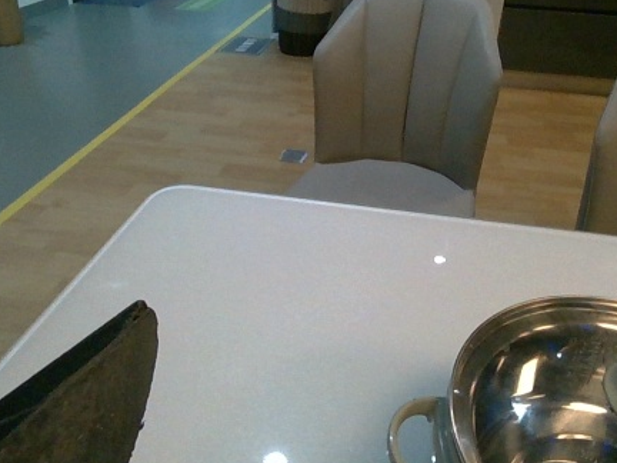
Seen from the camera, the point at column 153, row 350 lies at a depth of 4 inches.
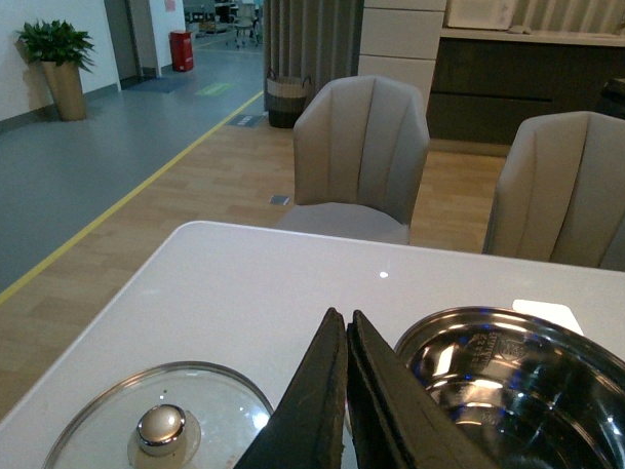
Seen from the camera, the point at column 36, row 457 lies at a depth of 17 inches.
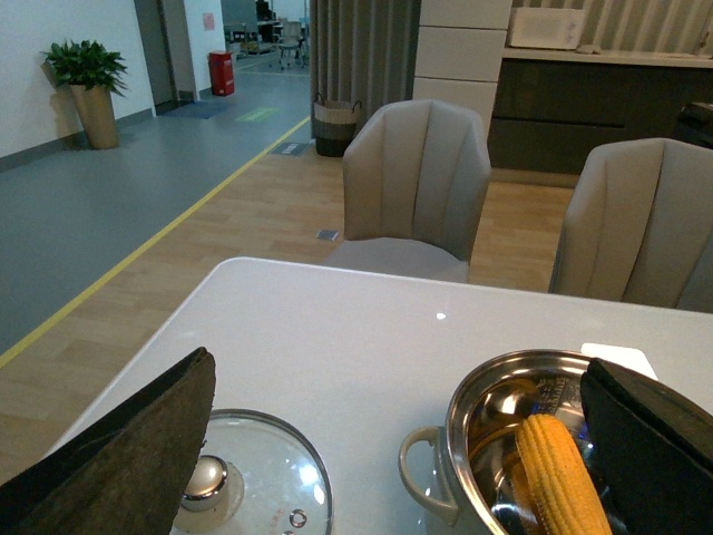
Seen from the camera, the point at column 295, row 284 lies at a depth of 31 inches.
